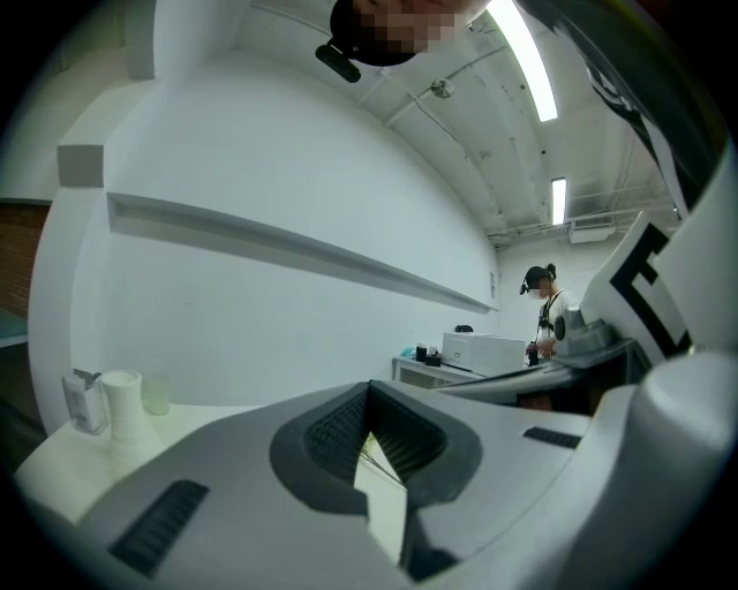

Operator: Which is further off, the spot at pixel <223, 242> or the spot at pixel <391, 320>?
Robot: spot at pixel <391, 320>
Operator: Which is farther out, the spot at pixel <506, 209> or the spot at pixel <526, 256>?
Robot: spot at pixel <526, 256>
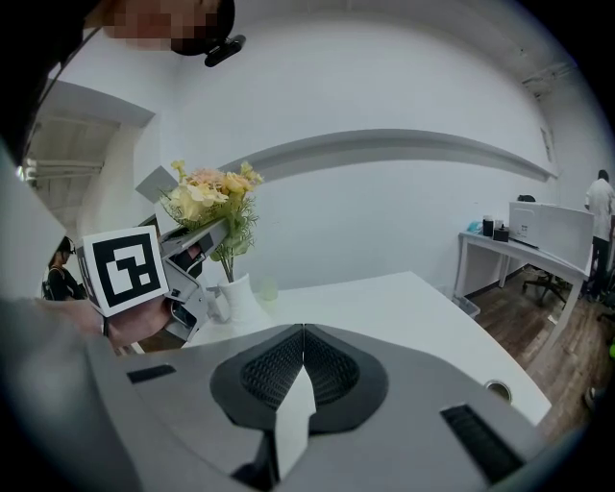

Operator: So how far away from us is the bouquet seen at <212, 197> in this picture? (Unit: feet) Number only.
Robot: 0.5
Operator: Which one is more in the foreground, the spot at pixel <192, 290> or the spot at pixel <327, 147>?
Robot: spot at pixel <192, 290>
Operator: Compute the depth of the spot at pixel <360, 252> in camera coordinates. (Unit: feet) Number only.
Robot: 3.2
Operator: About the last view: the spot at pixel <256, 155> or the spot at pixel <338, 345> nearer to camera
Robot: spot at pixel <338, 345>
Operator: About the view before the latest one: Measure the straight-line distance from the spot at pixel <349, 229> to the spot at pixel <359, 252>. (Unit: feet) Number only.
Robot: 0.5
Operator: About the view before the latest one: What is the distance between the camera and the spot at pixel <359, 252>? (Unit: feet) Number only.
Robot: 3.7
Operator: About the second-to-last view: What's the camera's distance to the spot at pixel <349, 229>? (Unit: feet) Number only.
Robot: 3.5
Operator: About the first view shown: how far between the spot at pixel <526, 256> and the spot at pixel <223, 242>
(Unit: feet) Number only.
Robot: 17.6
